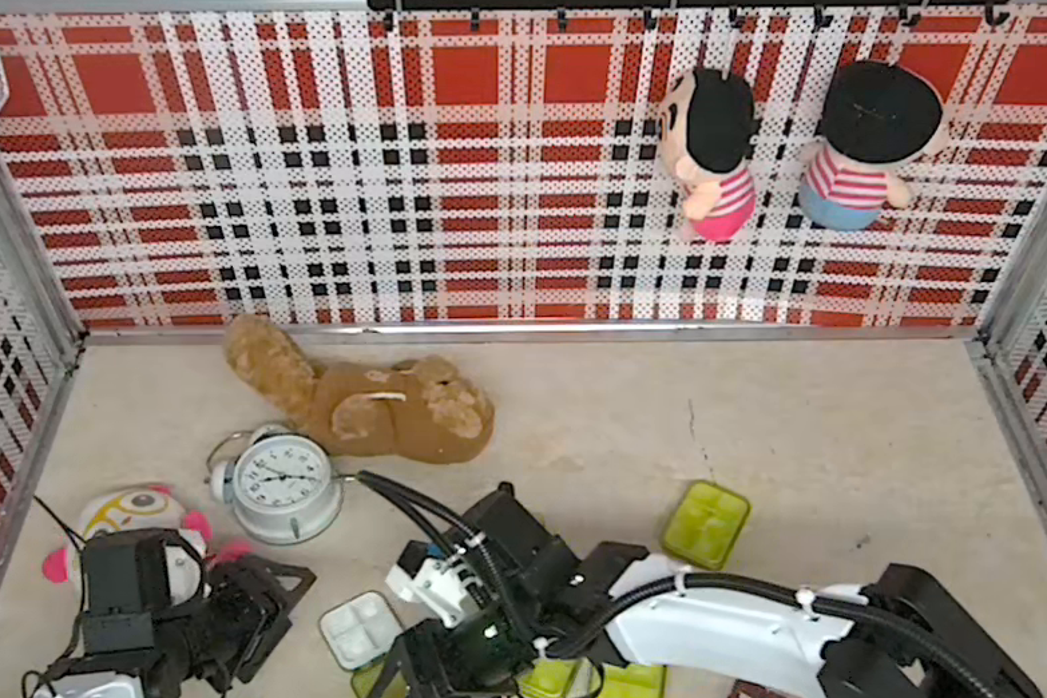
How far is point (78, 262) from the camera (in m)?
1.194
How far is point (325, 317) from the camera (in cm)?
127.8
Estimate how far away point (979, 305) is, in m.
1.246
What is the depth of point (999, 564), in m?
1.039
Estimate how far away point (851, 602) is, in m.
0.547
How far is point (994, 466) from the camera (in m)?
1.112
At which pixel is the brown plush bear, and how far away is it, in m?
(404, 408), 1.044 m
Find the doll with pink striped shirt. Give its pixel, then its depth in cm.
(706, 117), 97.0 cm
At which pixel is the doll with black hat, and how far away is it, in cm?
(876, 114), 94.5 cm
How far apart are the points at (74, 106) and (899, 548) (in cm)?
99.2
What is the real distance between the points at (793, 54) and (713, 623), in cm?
66.4
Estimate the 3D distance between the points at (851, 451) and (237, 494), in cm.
68.6
